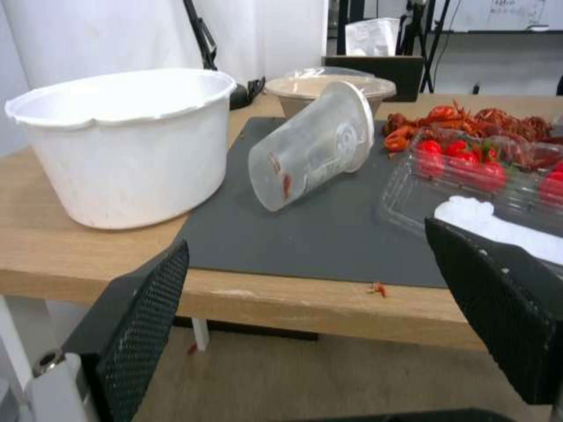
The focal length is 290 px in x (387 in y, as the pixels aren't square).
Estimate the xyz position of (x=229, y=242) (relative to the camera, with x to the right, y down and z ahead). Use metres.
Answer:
(-0.050, 0.020, 0.278)

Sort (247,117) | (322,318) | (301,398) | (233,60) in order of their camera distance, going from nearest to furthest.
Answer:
1. (322,318)
2. (247,117)
3. (233,60)
4. (301,398)

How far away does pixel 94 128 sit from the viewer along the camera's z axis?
0.234 metres

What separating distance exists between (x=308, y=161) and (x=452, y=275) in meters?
0.211

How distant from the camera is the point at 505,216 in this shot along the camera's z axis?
0.290m

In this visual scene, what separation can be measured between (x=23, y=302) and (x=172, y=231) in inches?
8.41

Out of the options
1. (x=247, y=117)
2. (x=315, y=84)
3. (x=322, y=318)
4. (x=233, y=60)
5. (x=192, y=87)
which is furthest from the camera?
(x=233, y=60)

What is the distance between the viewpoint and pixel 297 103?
1.445ft

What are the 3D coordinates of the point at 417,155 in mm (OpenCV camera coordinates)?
(174, -57, 363)

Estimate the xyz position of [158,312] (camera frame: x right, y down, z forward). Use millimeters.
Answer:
(-39, 23, 92)

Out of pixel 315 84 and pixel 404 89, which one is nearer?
pixel 315 84

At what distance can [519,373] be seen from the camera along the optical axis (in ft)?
0.245

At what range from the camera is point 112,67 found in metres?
0.860

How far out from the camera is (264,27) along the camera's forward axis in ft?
2.433

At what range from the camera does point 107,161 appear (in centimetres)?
25.3

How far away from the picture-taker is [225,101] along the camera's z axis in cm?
30.6

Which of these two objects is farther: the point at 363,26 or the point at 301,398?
the point at 301,398

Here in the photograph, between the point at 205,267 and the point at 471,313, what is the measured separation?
0.206 m

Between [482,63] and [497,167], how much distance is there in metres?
3.120

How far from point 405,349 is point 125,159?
116.1 centimetres

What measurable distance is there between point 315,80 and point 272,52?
30.3cm

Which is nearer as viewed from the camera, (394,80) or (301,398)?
(394,80)

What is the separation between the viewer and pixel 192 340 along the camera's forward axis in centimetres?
119.2
